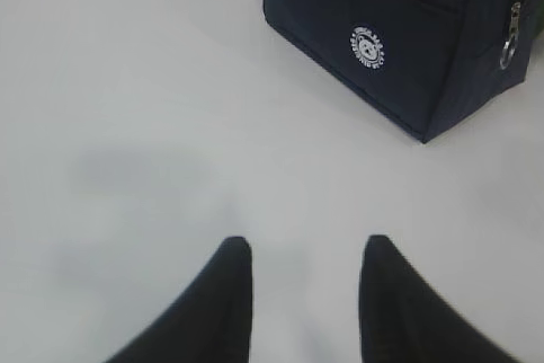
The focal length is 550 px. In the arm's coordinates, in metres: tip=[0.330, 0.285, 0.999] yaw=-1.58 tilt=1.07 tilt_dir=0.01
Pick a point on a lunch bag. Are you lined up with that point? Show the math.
Lunch bag: pixel (408, 2)
Where the gripper would land, going straight down: below the image
Offset right in the image: about 0.067 m
Offset up in the image: about 0.246 m
Image right, in the arm's axes = (cos(yaw), sin(yaw)) = (cos(-1.58), sin(-1.58)) = (-0.009, -1.000)
Image up, in the arm's axes = (-sin(yaw), cos(yaw)) = (1.000, -0.009)
Move = offset right * image right + offset up * image up = 0.067 * (-0.009, -1.000) + 0.246 * (1.000, -0.009) = (0.245, -0.069) m
New position = tip + move = (0.330, 0.285) + (0.245, -0.069) = (0.575, 0.216) m
Length of the move = sqrt(0.245^2 + (-0.069)^2) = 0.255 m
Lined up (within 0.02 m)? 0.255 >= 0.02, so no
